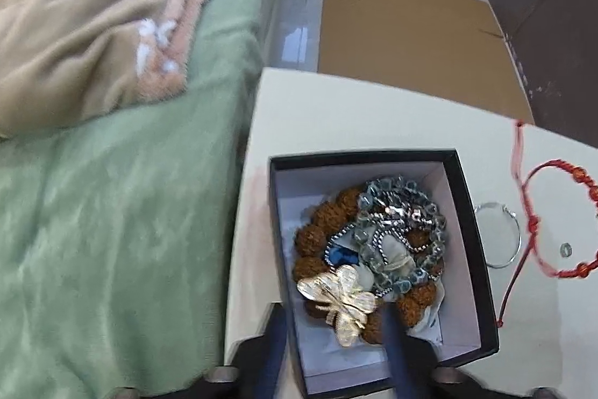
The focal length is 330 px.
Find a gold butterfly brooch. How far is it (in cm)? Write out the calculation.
Pixel: (337, 293)
Endpoints: (322, 273), (364, 327)
Size in the image = sqrt((364 - 322)^2 + (327 - 273)^2) = 68 px
Real size ≈ 3.6 cm
Distance = focal length * real size / size in the image = 330 * 3.6 / 68 = 17.5 cm
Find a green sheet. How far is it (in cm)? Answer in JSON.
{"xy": [65, 264], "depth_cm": 17.1}
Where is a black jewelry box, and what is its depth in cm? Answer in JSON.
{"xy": [471, 314], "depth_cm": 17.0}
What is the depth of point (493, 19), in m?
1.001
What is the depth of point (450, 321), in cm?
19.1
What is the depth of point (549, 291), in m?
0.230
